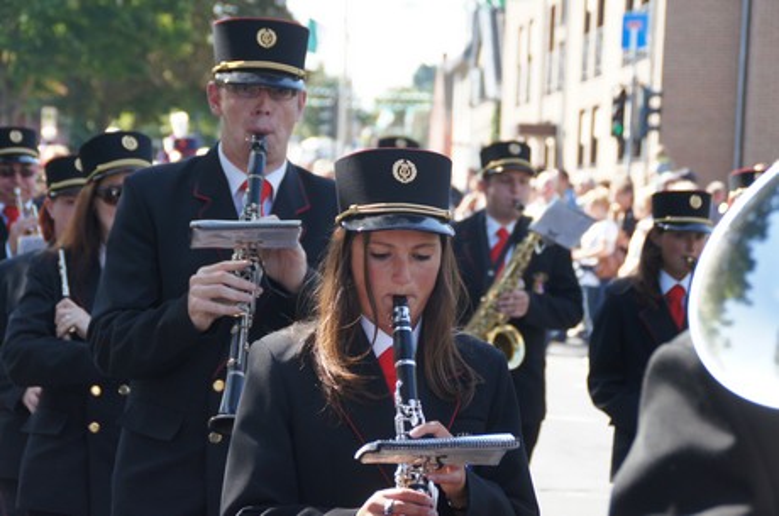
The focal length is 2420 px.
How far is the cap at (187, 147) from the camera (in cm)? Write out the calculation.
Edge pixels: (173, 145), (198, 146)
Physical size ~ 19.7 cm
Size in the image = sqrt((198 - 173)**2 + (146 - 145)**2) = 25 px
Depth = focal length * physical size / size in the image = 2420 * 19.7 / 25 = 1907.0 cm
